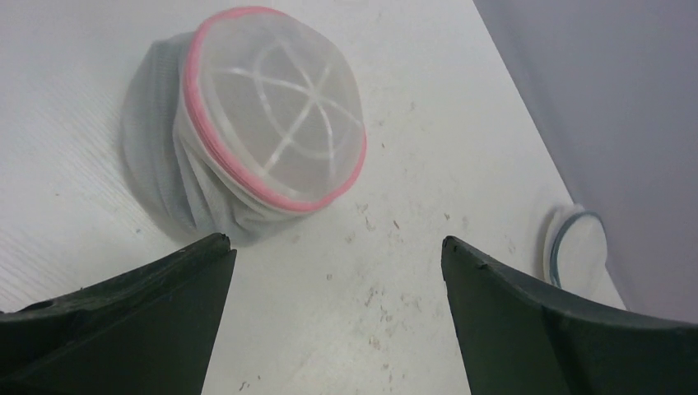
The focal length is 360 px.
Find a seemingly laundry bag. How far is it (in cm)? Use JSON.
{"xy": [243, 119], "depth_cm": 21.3}
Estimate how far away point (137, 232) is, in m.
0.287
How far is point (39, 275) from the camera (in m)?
0.252
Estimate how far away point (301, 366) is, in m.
0.360
